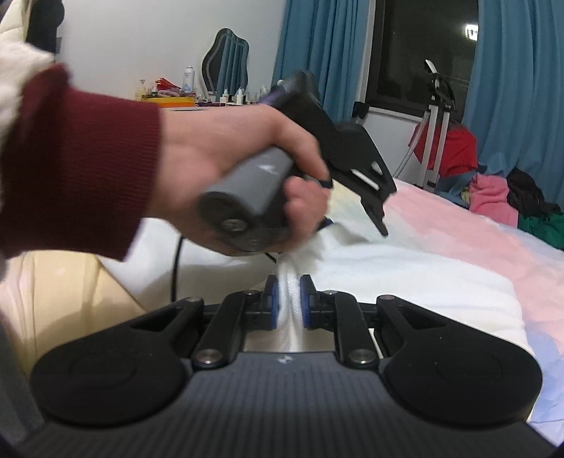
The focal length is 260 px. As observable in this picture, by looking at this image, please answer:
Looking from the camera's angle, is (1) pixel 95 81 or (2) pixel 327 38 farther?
(2) pixel 327 38

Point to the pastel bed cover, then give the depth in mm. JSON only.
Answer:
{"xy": [475, 232], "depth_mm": 489}

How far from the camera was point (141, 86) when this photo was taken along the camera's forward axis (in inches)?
49.18

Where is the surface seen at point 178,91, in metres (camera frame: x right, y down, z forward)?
(-0.636, -0.772, 1.306)

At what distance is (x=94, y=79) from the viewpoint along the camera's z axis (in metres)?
0.99

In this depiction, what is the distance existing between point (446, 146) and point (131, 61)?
1848 mm

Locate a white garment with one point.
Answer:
[405,278]

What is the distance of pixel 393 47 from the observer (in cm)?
155.3

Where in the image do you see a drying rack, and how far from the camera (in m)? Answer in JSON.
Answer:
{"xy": [437, 116], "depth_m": 1.019}

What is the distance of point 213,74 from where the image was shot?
5.193 ft

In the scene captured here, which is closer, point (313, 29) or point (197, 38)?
point (197, 38)

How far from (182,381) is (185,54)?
6.107 ft

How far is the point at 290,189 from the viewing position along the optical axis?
0.522 feet

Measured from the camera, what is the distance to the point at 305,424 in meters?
0.04

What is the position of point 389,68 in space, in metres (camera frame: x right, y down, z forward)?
(0.782, -1.180, 1.642)

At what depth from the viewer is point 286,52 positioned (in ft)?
6.23

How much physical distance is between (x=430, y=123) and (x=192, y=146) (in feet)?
4.06

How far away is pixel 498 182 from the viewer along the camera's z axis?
1.13 metres

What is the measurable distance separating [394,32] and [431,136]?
1.16m
